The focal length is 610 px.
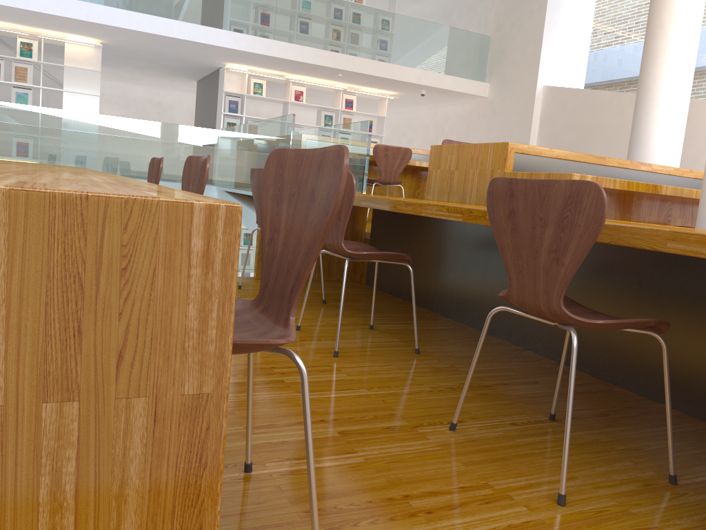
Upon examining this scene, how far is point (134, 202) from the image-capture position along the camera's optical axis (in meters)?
0.44

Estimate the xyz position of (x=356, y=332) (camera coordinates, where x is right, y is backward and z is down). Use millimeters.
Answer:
(17, -2728, 300)

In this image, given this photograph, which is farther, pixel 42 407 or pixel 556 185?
pixel 556 185

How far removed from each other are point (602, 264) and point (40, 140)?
286cm

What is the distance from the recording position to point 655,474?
1.52 meters

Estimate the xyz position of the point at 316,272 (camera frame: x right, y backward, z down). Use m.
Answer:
(-0.25, -4.11, 0.05)

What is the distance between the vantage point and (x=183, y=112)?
43.1ft

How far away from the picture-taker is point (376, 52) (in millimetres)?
9184

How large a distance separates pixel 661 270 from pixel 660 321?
816 millimetres

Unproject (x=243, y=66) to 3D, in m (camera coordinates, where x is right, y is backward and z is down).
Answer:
(-1.68, -9.39, -3.04)

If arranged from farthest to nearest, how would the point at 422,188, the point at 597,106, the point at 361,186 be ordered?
the point at 597,106 → the point at 422,188 → the point at 361,186

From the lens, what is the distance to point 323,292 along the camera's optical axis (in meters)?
3.31

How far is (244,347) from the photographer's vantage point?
2.87 ft

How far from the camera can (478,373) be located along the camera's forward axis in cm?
225

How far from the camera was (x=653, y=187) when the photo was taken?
3.04 meters

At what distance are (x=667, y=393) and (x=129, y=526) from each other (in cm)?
136

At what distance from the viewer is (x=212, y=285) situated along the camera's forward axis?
477 mm

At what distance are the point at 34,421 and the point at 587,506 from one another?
1214 mm

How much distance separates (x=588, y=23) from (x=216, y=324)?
373 inches

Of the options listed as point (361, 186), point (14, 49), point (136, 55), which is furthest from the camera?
point (14, 49)

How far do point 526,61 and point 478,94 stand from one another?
97 centimetres

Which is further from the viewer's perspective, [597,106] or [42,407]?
[597,106]

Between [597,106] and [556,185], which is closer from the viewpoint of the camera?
[556,185]
